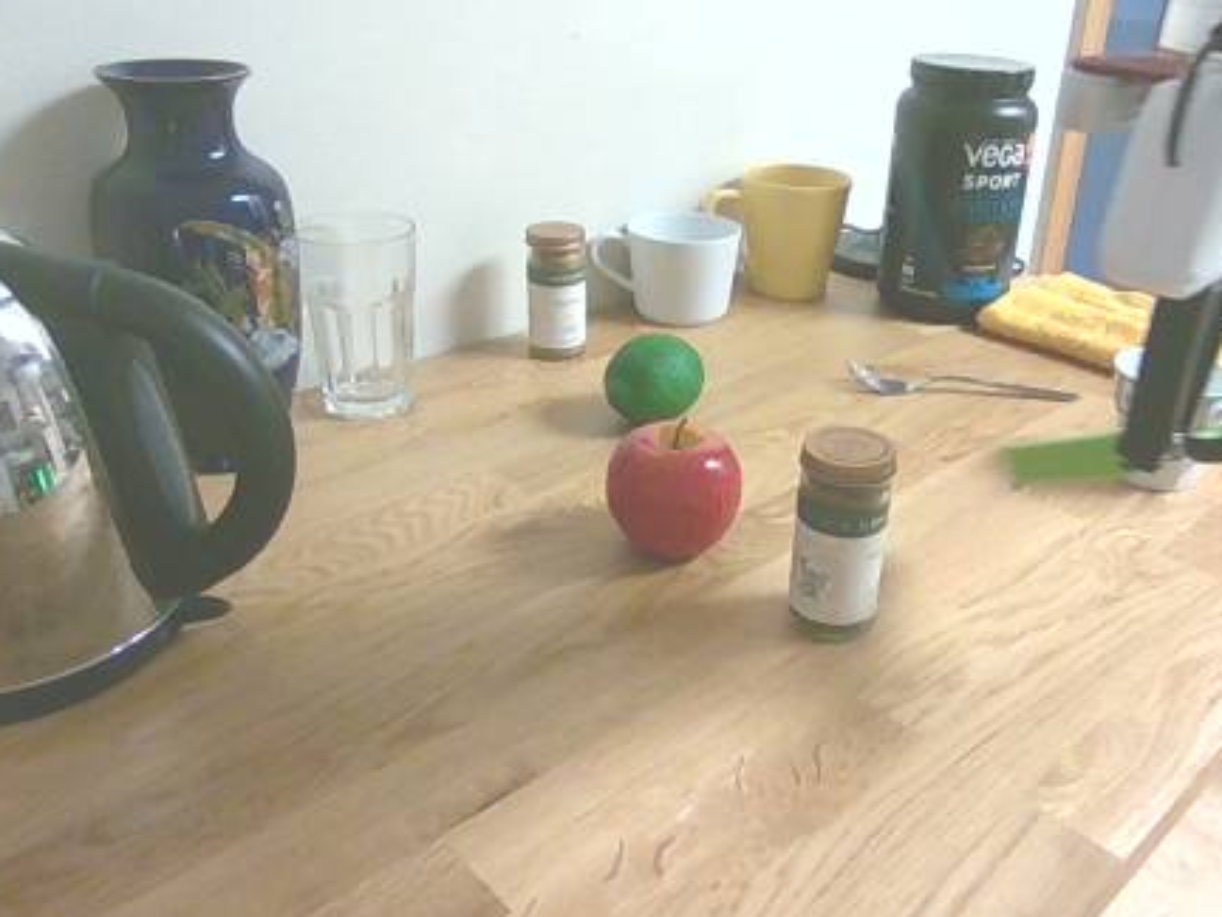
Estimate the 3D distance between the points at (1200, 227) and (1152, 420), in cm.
12.8
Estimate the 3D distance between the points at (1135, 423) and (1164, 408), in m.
0.017
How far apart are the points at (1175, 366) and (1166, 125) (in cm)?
13.8
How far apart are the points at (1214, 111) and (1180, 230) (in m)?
0.042
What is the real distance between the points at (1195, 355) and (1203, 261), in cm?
7.6
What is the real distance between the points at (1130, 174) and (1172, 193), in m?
0.017
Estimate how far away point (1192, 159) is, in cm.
39.1
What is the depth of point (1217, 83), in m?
0.391
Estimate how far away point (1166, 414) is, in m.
0.503
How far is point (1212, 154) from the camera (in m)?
0.389
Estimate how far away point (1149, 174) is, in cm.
40.1
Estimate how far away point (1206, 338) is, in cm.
50.6
